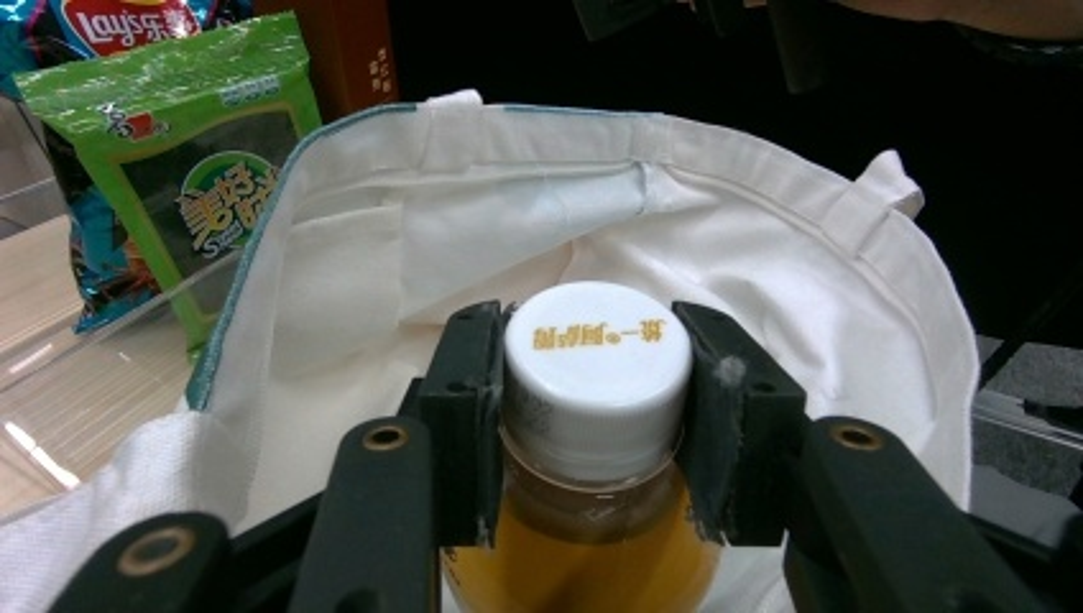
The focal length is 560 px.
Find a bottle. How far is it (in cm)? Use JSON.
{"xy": [598, 547], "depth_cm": 8.8}
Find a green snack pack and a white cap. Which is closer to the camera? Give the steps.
Green snack pack: at (185, 113), depth ~ 24.8 cm
White cap: at (596, 338), depth ~ 9.0 cm
Compare the depths: 9.0 < 24.8
Answer: white cap
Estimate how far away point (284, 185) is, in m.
0.145
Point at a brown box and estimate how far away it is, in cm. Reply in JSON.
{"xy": [343, 24], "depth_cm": 27.8}
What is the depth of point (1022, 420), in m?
1.095
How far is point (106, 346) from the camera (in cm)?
31.8
